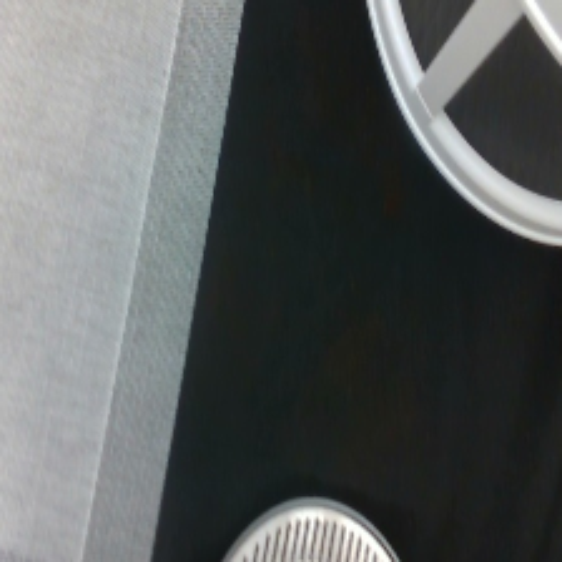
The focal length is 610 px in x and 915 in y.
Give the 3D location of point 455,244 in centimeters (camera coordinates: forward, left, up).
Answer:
(44.7, -12.0, 1.8)

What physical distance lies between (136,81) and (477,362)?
27.3cm

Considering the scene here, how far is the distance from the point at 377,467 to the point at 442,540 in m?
0.06

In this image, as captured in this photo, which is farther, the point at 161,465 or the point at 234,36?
the point at 234,36

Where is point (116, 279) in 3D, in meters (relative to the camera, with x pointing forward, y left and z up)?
(0.413, 0.116, 0.001)

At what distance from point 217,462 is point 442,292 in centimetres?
17.8

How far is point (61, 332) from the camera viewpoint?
405 mm

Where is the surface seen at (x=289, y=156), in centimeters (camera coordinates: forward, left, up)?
(43.6, 0.0, 5.9)

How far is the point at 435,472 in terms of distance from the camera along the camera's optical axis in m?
0.43

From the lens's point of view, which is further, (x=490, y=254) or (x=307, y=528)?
(x=490, y=254)

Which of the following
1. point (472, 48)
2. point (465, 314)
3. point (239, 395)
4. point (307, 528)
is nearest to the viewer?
point (472, 48)

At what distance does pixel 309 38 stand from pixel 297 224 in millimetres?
91

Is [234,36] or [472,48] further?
[234,36]

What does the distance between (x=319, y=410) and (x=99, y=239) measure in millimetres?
168

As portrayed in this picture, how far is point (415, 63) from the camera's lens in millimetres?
420

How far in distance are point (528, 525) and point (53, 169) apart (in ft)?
1.19

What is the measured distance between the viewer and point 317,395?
0.42 metres

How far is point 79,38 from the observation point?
42.4 centimetres

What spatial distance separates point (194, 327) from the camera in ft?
1.37

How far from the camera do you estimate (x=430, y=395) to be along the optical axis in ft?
1.43

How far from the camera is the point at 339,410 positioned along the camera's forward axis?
0.42 metres

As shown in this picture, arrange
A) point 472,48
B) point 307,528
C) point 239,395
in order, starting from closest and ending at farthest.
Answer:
1. point 472,48
2. point 307,528
3. point 239,395

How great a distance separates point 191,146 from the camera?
428 millimetres
